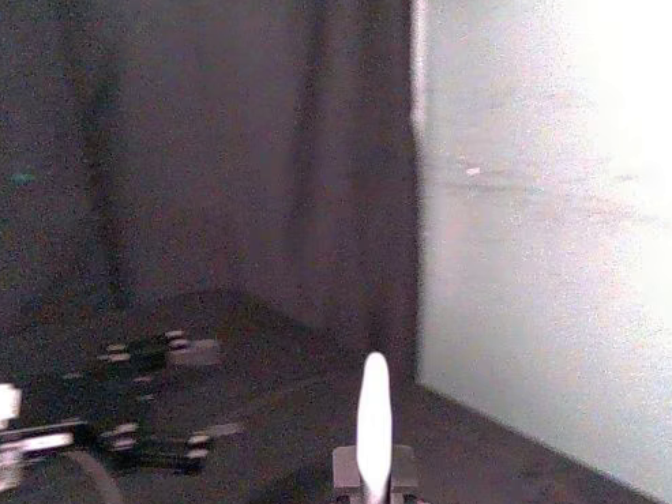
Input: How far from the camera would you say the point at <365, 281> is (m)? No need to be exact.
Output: 0.93 m.
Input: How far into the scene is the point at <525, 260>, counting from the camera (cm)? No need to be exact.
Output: It's about 78 cm away.
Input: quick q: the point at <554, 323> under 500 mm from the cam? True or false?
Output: False
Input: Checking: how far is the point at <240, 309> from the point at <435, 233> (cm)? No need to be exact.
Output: Looks like 35 cm.
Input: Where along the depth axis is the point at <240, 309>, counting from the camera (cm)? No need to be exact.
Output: 79 cm.
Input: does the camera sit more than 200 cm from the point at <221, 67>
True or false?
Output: False
